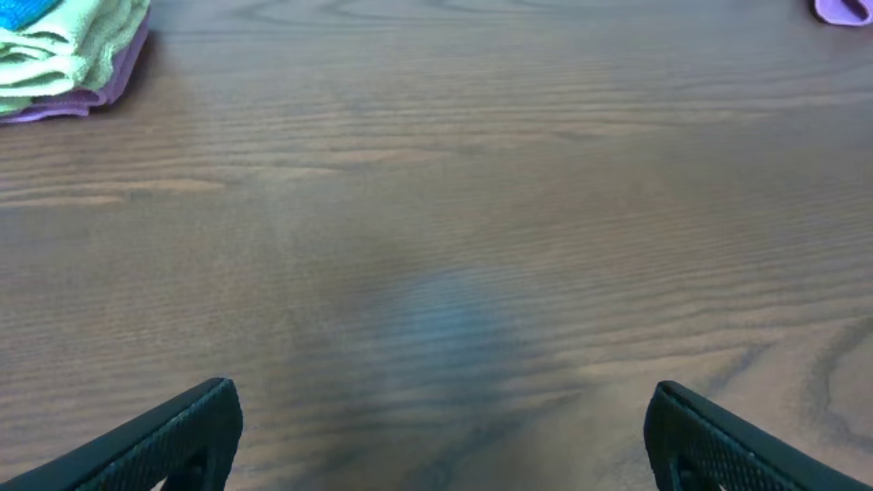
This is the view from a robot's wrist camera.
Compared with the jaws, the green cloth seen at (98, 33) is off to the left.
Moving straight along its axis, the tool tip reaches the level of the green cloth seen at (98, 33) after 27.2 cm.
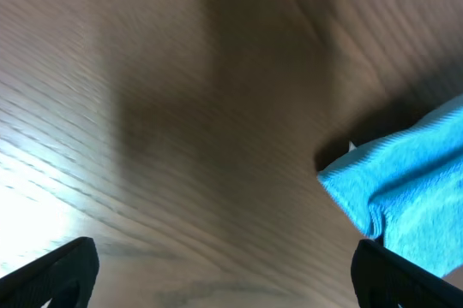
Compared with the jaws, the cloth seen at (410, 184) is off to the right.
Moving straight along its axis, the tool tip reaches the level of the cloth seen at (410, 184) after 14.0 cm.
